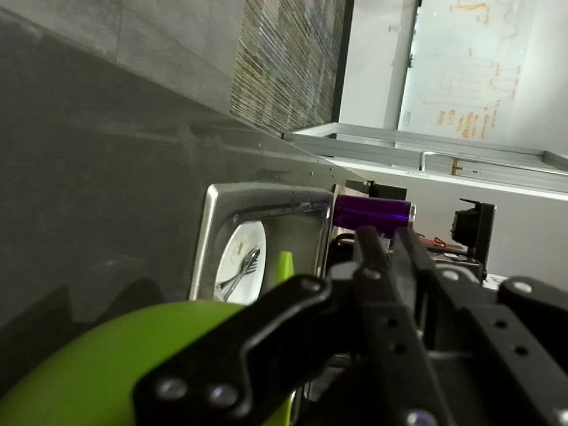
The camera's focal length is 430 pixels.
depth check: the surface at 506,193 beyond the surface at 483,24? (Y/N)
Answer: N
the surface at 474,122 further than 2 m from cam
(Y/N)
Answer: Y
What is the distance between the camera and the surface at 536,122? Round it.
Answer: 4.5 m
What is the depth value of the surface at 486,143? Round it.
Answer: 4.7 m
